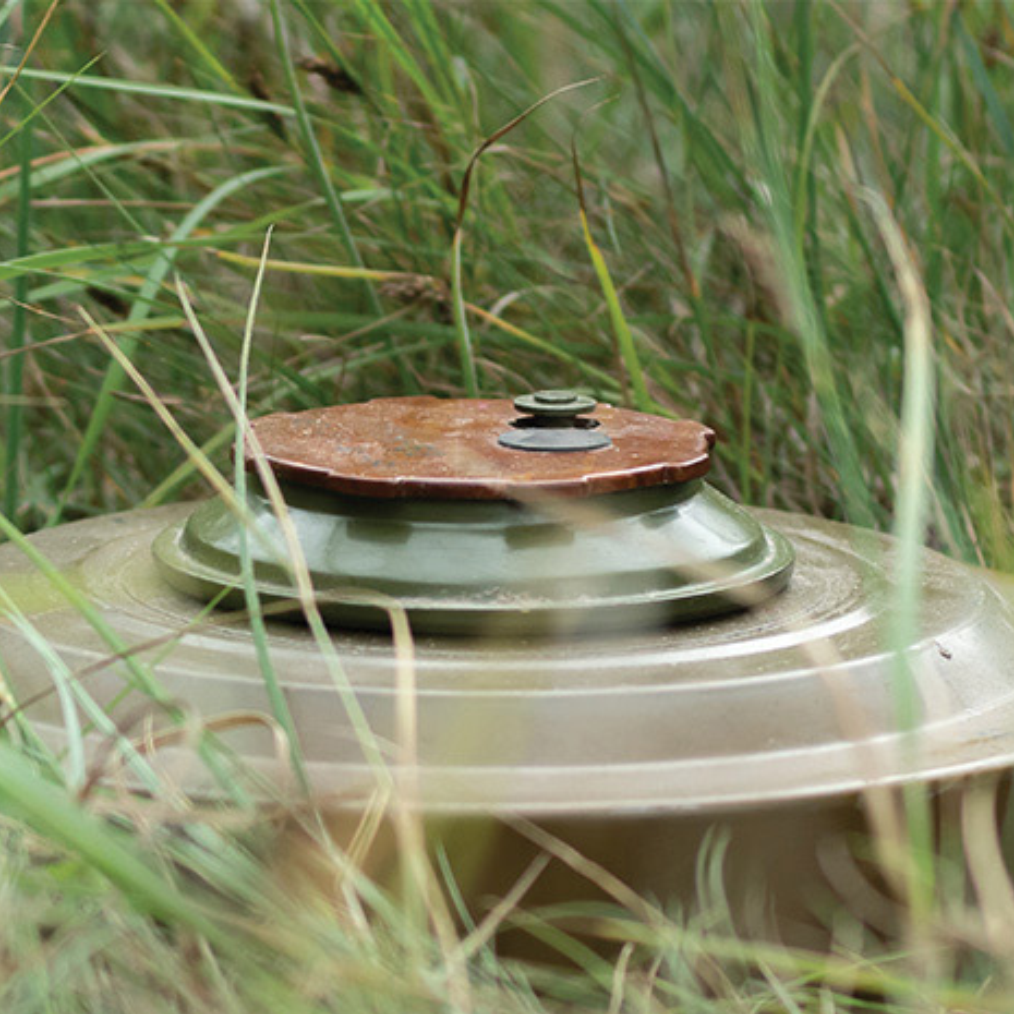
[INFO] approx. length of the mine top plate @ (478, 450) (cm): 10.6
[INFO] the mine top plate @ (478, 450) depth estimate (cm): 70.3
